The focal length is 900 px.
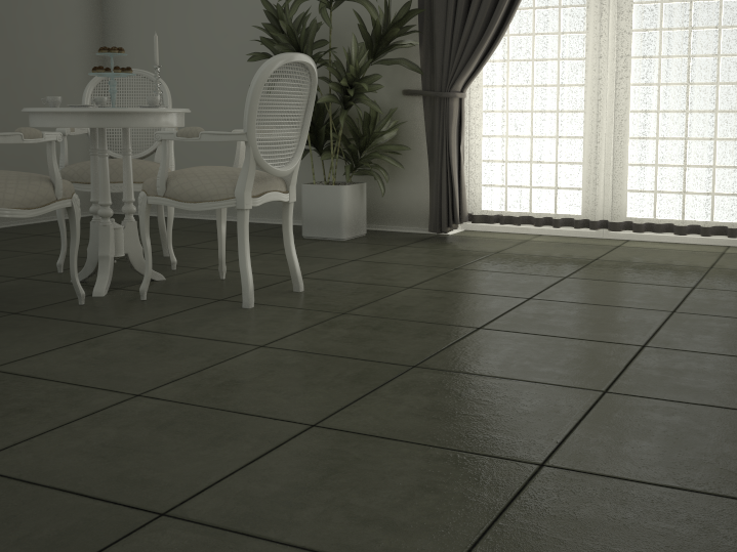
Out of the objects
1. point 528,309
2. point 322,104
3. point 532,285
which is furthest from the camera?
point 322,104

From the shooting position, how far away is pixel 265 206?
6.75m

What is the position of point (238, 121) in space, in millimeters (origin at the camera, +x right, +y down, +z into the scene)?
(-972, -1158, 6751)

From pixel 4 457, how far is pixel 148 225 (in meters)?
1.85

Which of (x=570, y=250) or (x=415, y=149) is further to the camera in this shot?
(x=415, y=149)

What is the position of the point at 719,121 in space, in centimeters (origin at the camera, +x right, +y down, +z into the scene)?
(203, -90, 513)

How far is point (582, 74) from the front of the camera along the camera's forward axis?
5.41 meters

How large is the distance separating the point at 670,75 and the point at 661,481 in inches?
148

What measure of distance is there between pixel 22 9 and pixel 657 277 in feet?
15.9

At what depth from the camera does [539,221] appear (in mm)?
5676

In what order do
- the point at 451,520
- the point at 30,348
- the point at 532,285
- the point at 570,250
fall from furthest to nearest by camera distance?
the point at 570,250
the point at 532,285
the point at 30,348
the point at 451,520

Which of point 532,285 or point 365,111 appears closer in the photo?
point 532,285

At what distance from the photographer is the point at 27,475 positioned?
209 cm

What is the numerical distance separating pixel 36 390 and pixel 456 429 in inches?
49.3

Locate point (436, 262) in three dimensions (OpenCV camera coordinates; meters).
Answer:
(0.37, -0.07, 4.94)

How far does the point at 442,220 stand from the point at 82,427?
361cm

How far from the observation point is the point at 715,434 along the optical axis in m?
2.28

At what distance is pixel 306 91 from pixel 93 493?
2.37m

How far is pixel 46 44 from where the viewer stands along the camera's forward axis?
675 cm

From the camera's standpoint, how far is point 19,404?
2591 mm

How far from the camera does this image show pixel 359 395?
2630mm

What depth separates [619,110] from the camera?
5.33 metres
